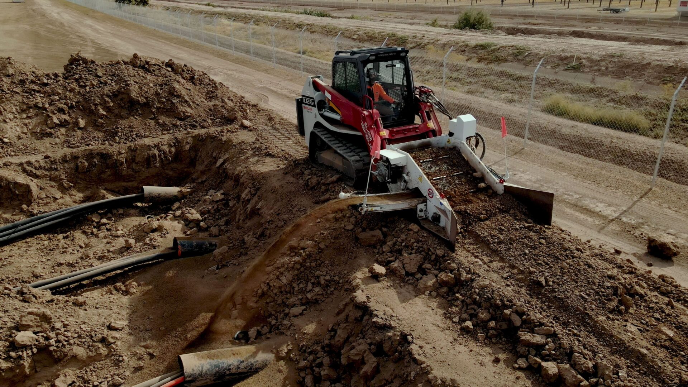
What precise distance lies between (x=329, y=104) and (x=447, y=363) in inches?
253

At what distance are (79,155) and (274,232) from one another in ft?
20.7

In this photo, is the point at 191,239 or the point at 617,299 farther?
the point at 191,239

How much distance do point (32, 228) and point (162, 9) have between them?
34.0 metres

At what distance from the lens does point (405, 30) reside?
33.3 m

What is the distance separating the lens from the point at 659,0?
45.6 meters

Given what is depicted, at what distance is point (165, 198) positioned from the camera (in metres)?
12.1

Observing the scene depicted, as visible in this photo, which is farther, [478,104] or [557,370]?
[478,104]

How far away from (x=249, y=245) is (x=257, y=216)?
0.91 m

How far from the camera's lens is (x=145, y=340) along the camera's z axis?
7922mm

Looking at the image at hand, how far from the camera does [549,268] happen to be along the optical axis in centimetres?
691

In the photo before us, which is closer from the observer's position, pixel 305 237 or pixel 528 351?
pixel 528 351

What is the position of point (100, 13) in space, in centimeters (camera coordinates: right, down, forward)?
(-2179, -1615, 4556)

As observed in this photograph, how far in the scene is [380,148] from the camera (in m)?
8.98

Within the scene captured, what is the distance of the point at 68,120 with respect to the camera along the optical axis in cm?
1338

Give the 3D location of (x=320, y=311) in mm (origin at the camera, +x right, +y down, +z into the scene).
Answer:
(-341, 1718, 7387)

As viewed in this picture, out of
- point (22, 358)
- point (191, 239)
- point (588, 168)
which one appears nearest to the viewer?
point (22, 358)

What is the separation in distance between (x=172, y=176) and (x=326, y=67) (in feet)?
38.6

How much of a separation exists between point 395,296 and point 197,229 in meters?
5.58

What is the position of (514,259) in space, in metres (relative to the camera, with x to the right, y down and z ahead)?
(2.40, 0.94, 7.18)

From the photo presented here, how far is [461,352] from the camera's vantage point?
19.7 ft

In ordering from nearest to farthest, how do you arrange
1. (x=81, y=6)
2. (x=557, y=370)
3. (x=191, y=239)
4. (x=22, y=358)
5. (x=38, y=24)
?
(x=557, y=370), (x=22, y=358), (x=191, y=239), (x=38, y=24), (x=81, y=6)

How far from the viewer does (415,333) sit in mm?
6246
